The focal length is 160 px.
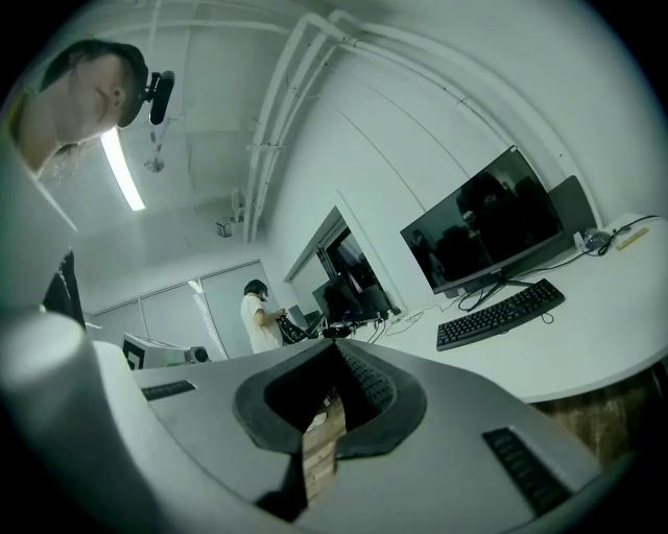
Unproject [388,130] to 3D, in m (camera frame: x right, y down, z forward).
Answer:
(0.336, -0.855, 0.818)

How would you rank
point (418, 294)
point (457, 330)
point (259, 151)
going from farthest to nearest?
point (259, 151)
point (418, 294)
point (457, 330)

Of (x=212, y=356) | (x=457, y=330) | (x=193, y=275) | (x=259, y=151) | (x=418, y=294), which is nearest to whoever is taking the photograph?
(x=457, y=330)

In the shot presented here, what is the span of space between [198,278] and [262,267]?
1.25 meters

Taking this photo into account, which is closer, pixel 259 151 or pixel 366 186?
pixel 366 186

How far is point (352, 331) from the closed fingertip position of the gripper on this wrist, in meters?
1.27

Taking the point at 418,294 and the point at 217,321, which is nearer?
the point at 418,294

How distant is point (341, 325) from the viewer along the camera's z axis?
1453mm

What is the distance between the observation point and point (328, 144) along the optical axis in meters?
1.22

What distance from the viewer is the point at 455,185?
66.4cm

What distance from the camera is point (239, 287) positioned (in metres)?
2.69

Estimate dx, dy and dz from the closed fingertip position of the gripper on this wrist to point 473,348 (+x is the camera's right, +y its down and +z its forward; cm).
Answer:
(41.3, 20.3, 24.2)

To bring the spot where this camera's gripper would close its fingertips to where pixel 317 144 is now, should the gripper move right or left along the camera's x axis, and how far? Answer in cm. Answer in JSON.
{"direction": "left", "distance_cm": 17.6}

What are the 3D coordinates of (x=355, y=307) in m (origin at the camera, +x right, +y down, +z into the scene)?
(0.144, 0.342, 1.193)

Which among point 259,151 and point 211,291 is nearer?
point 259,151

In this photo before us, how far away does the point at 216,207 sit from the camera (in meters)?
2.82

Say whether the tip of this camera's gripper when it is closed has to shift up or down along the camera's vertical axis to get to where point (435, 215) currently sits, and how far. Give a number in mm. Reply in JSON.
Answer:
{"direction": "up", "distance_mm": 262}

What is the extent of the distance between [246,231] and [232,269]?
80.2 cm

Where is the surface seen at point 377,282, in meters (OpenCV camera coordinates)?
(0.422, 0.199, 1.609)

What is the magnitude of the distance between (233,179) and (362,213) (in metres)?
2.62

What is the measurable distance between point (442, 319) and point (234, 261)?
129.89 inches

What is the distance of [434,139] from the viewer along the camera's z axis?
65.2 cm

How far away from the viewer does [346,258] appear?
74.50 inches

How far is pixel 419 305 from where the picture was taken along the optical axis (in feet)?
3.33

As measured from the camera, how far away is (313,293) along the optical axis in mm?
1650

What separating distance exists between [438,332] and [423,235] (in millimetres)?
431

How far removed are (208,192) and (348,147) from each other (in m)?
2.73
